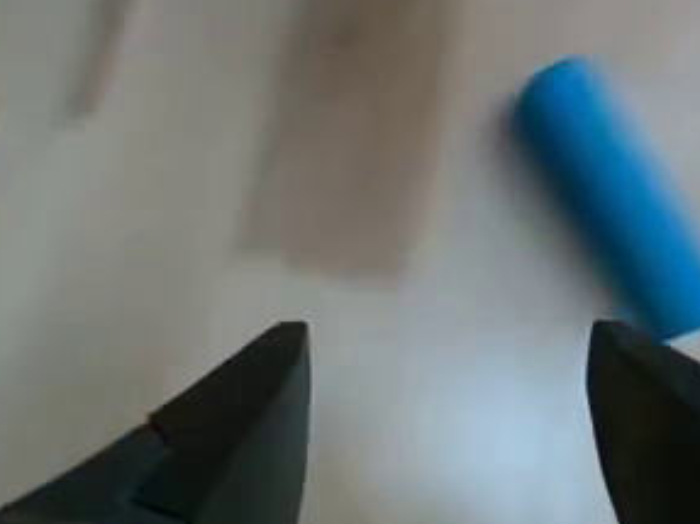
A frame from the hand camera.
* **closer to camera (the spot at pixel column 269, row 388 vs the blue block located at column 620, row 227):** The spot at pixel column 269, row 388
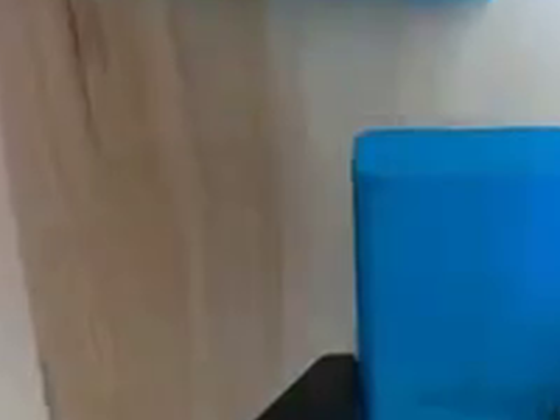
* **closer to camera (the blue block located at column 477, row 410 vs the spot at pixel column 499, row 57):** The blue block located at column 477, row 410
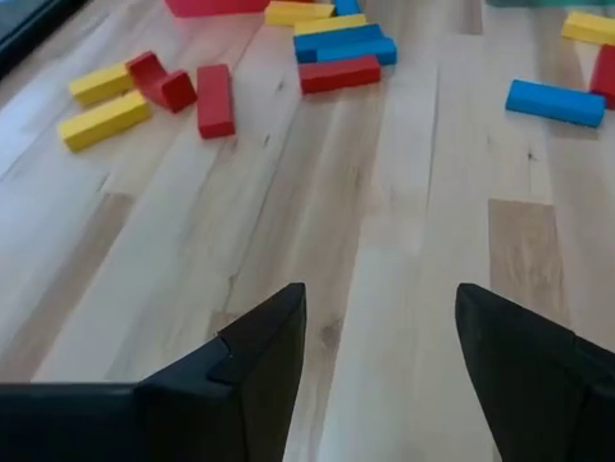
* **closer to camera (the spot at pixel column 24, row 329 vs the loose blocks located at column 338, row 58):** The spot at pixel column 24, row 329
